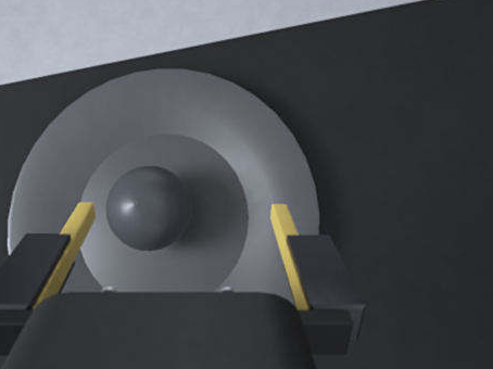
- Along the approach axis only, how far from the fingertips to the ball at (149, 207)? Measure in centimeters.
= 7.2
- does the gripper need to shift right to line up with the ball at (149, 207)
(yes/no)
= No.
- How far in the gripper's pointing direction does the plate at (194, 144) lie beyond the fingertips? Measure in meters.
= 0.158
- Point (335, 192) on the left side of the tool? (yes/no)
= No.
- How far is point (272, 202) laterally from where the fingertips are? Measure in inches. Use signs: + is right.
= 2.6
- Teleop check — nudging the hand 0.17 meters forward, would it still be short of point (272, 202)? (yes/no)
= No.
